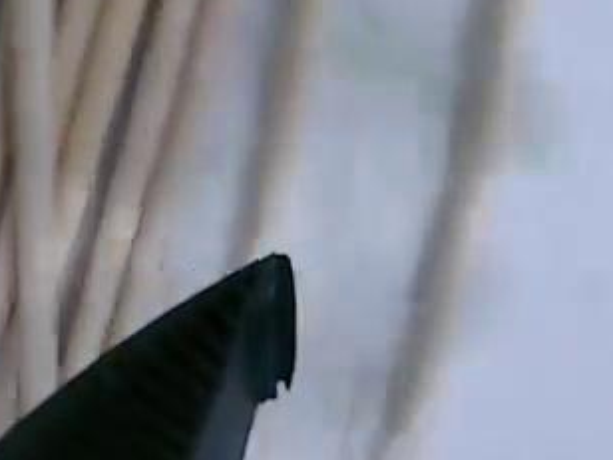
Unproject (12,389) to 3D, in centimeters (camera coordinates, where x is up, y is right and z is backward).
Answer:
(-2.7, -5.1, -16.1)

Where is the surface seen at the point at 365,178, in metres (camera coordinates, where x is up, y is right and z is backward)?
(0.009, 0.010, -0.151)

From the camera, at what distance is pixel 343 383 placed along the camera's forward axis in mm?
168

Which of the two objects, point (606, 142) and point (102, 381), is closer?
point (102, 381)

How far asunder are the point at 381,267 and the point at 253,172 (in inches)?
1.13

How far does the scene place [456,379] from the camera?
0.556ft

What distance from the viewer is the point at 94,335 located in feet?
0.517

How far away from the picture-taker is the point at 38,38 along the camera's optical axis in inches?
5.30

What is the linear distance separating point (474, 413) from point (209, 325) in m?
0.077

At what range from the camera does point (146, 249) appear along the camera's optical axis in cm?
15.2

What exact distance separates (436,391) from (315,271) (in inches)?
1.33

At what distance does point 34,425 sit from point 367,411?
8.5 cm

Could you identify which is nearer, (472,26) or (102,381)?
(102,381)

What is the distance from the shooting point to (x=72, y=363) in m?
0.159

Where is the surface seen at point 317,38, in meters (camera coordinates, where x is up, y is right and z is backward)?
(0.030, 0.002, -0.140)

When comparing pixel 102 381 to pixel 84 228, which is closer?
pixel 102 381

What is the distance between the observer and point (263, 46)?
5.49 inches

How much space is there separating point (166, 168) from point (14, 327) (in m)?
0.039

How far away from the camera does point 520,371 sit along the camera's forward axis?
170 mm

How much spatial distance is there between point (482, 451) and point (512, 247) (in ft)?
0.140

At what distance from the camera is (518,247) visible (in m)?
0.159
